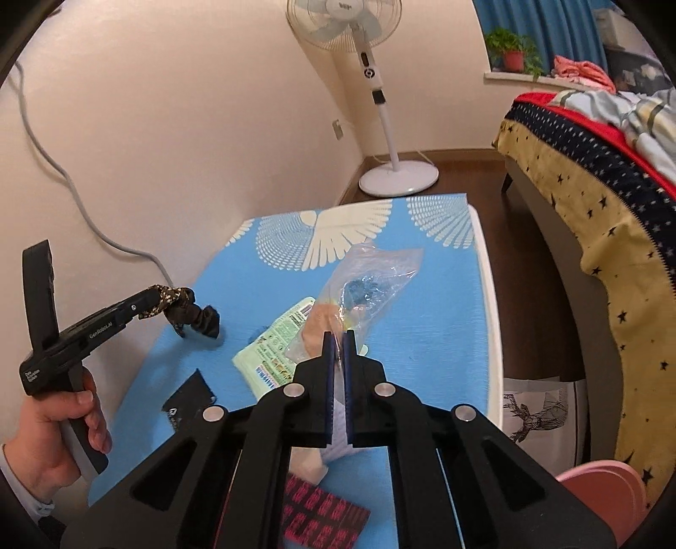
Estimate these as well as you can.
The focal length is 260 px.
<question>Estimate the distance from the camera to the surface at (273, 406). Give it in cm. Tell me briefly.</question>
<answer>Roughly 7.1 centimetres from the viewpoint.</answer>
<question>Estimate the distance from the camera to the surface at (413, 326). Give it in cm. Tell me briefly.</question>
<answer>Estimated at 24.8 centimetres.</answer>
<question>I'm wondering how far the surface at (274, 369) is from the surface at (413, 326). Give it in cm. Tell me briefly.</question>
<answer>Roughly 14.6 centimetres.</answer>
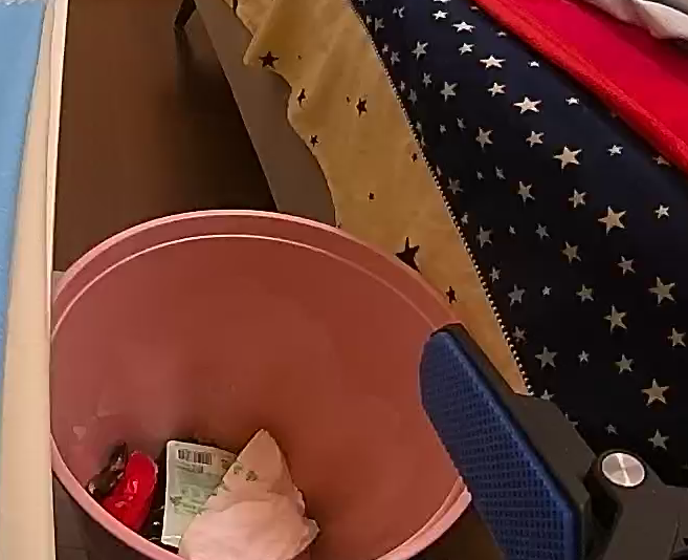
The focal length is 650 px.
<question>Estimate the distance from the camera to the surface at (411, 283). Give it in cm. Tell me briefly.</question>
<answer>Roughly 40.6 centimetres from the viewpoint.</answer>
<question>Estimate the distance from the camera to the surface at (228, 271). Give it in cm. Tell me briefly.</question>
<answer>Estimated at 42.0 centimetres.</answer>
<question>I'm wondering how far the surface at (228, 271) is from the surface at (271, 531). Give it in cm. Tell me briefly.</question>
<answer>Roughly 19.1 centimetres.</answer>
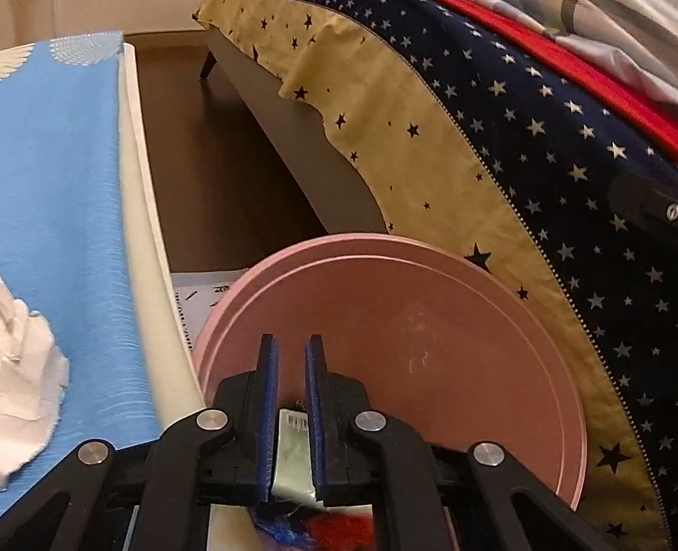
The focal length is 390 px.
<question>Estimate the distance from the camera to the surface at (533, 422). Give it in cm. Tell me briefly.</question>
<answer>Roughly 24.9 centimetres from the viewpoint.</answer>
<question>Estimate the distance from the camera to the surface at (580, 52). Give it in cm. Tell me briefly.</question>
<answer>Estimated at 25.0 centimetres.</answer>
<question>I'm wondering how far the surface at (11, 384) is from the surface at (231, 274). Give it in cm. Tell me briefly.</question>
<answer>Roughly 46.8 centimetres.</answer>
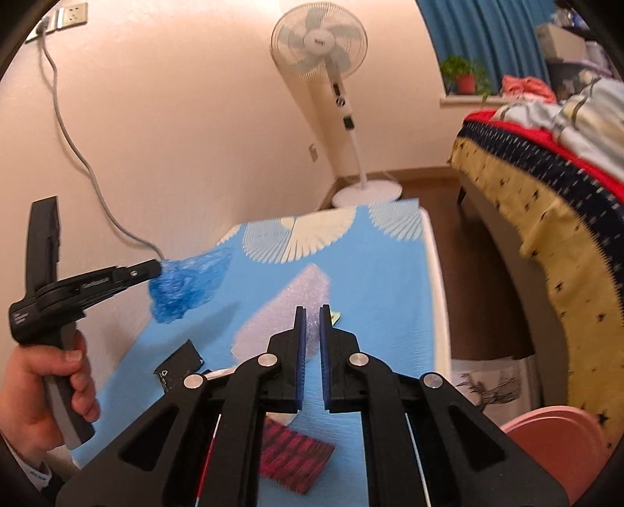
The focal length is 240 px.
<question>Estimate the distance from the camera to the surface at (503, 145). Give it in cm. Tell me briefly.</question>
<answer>Roughly 39.3 centimetres from the viewpoint.</answer>
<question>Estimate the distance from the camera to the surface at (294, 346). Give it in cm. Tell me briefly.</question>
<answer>Estimated at 8.7 centimetres.</answer>
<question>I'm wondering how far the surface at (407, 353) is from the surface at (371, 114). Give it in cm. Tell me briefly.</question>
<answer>Roughly 133.5 centimetres.</answer>
